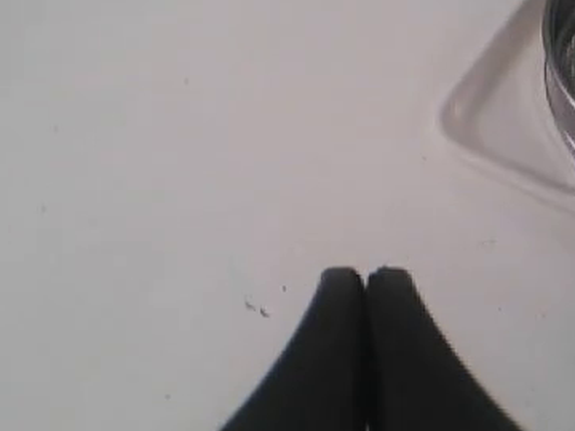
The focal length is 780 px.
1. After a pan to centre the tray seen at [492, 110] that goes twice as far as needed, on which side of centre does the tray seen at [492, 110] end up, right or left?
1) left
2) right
1
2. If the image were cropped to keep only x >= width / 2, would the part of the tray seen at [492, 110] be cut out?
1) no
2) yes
1
